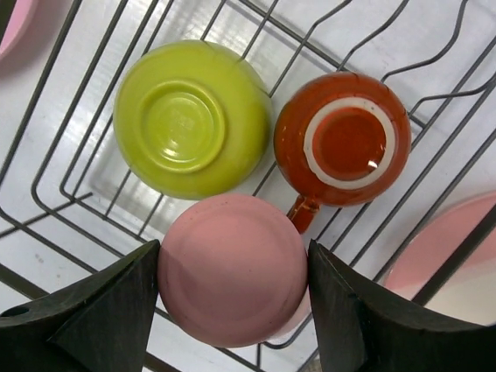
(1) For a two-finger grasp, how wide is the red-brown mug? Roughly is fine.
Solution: 3 inches or so.
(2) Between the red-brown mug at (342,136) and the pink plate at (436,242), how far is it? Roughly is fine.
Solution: I'd say 6 inches.
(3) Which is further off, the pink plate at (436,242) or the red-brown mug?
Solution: That's the pink plate.
